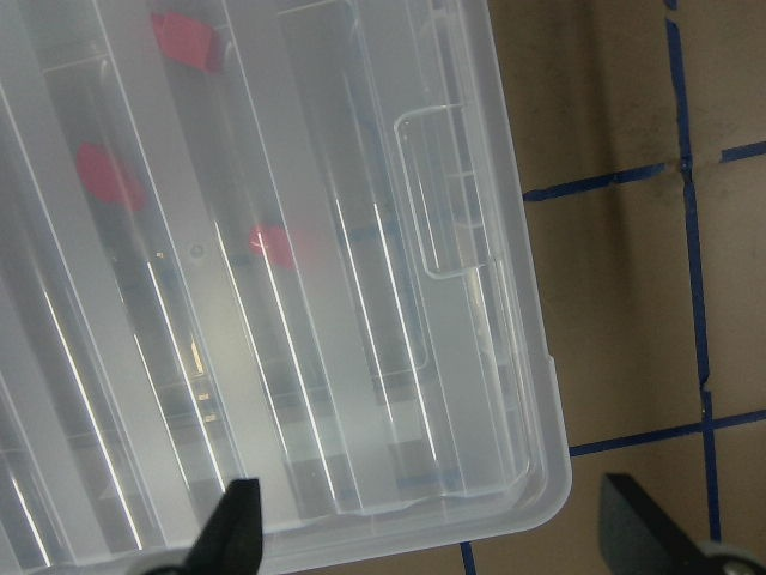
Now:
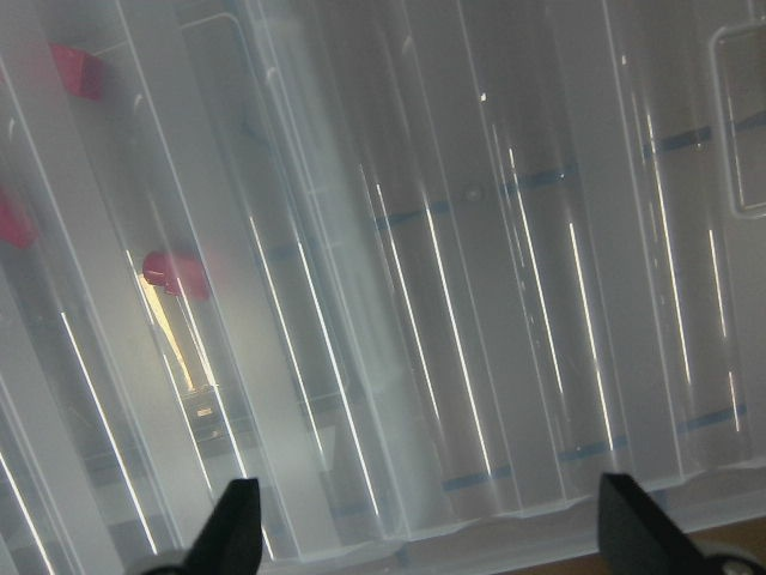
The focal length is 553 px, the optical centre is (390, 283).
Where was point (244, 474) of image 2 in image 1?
[319, 443]
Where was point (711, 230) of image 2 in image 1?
out of view
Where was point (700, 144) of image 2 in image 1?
out of view
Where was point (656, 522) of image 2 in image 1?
on the gripper
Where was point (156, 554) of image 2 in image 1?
hidden
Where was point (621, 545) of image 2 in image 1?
on the gripper
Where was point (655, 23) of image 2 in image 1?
out of view
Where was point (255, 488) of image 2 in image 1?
on the gripper
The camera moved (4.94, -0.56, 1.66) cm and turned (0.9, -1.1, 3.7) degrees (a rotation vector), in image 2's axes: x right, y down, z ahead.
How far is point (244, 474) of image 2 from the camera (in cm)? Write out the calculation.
Same point in image 1: (319, 443)
Lens distortion: small
Corrected for the turn = (319, 443) rotated by (-0.9, 1.1, -3.7) degrees = (340, 456)
Parallax in x = 340 − 244 = 96 px
Pixels from centre = 340 − 390 = -50 px
Depth = (focal length × move right − pixels from centre × move ahead) / parallax = (553 × 4.94 − (-50) × 1.66) / 96 = (2731.82 − (-83)) / 96 = 2814.82 / 96 = 29.3 cm
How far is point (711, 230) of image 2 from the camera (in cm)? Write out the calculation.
Same point in image 1: out of view, so can't triangulate
Estimated depth ≈ 26.7 cm
